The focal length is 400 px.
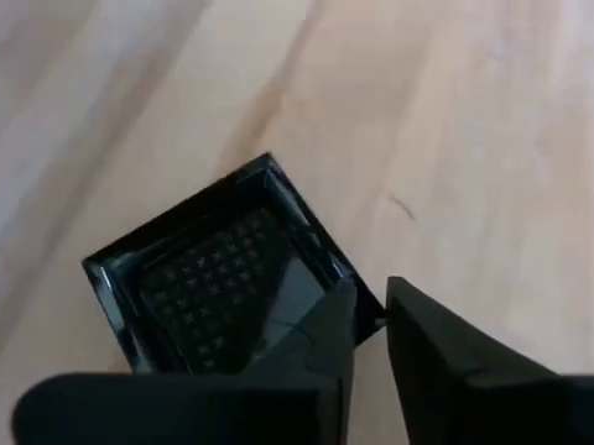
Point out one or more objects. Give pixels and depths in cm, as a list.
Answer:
- square black mini plate [220,282]: 12.4 cm

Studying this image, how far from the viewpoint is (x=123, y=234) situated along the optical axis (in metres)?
0.138

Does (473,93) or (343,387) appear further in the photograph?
(473,93)

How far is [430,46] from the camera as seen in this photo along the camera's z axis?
0.524ft

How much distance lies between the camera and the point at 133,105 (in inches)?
6.27

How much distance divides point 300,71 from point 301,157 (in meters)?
0.040

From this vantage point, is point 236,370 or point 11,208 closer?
point 236,370

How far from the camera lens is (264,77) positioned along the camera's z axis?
0.160 meters

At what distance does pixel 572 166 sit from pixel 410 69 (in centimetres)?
7.0

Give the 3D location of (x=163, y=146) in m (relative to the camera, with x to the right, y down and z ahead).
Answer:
(-0.048, -0.028, 0.151)

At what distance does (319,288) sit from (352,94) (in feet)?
0.256

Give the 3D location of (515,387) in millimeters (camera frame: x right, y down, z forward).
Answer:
(25, 19, 43)

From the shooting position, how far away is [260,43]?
167 mm

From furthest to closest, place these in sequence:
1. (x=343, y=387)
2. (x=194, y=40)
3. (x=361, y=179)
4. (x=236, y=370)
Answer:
(x=194, y=40), (x=361, y=179), (x=236, y=370), (x=343, y=387)

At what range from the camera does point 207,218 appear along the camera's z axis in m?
0.129

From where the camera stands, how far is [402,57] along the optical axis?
6.24 inches

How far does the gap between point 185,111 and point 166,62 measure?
2.7cm

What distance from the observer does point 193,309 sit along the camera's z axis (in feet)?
0.400
